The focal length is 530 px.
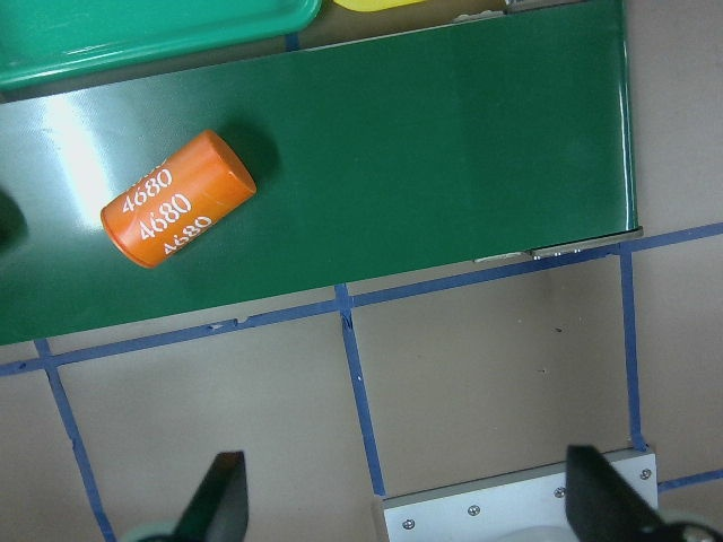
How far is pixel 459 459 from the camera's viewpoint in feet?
1.533

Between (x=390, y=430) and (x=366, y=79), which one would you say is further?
(x=390, y=430)

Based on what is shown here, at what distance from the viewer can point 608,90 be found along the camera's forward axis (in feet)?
1.094

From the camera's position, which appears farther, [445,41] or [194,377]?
[194,377]

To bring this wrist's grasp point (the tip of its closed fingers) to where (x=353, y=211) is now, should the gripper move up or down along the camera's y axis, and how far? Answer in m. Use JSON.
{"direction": "up", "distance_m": 0.096}

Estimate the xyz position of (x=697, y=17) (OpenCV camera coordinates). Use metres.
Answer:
(0.249, -0.190, 0.389)

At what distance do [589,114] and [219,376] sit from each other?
0.338 meters

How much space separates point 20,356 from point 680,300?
1.789ft

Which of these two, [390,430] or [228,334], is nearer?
[228,334]

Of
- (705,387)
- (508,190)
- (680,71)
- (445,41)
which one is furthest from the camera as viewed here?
(705,387)

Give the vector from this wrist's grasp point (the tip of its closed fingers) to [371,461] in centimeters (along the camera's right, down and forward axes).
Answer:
(-0.5, 11.0, 30.2)

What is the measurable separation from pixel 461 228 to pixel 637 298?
0.197 meters

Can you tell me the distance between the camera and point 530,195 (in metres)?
0.345

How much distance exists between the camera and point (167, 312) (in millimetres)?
350

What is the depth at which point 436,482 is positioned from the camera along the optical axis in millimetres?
472

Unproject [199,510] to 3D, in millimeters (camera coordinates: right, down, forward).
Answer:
(-36, 52, 114)

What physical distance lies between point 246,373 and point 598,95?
0.331 meters

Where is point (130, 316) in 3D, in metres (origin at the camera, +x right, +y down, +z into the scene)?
(-0.155, 0.030, 0.349)

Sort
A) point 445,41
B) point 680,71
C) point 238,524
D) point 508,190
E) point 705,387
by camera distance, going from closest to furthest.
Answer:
1. point 238,524
2. point 445,41
3. point 508,190
4. point 680,71
5. point 705,387

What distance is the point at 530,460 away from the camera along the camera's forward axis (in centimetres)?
47.2

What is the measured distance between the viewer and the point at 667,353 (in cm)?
45.5

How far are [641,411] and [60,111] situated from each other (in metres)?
0.509

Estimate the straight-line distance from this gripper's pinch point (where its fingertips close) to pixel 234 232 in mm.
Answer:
222

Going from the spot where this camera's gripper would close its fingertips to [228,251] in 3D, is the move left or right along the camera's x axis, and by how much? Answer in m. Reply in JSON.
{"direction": "left", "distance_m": 0.100}

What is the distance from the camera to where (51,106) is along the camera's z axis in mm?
319

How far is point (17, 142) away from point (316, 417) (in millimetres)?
296

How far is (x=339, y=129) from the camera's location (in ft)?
1.082
